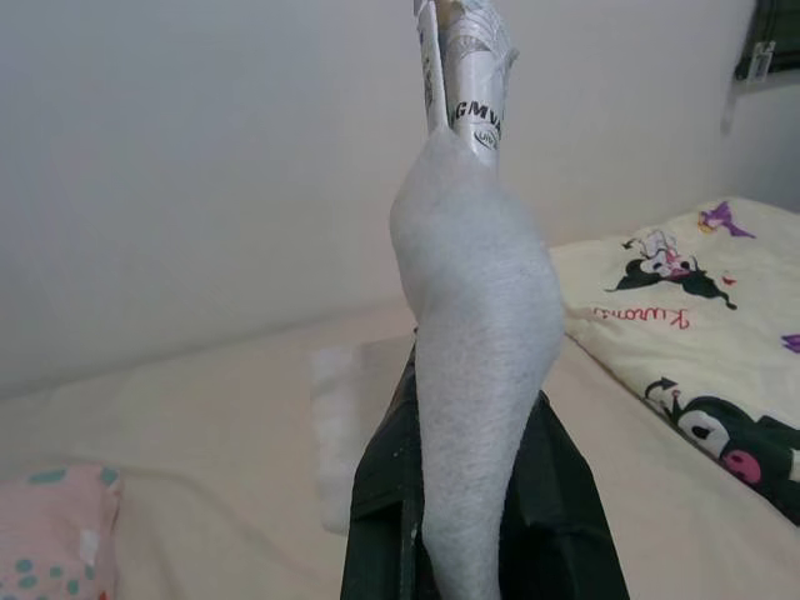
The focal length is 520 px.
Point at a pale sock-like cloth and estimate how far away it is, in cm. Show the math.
Location: (473, 261)
Opposite edges: (416, 370), (557, 355)
Size in pixels = sqrt((557 - 416)^2 + (370 - 355)^2) = 142 px
Real size: about 1.9 cm
Depth = focal length * real size / size in pixels = 520 * 1.9 / 142 = 7.0 cm
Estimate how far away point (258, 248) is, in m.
0.857
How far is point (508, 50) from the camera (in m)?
0.123
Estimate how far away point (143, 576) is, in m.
0.546
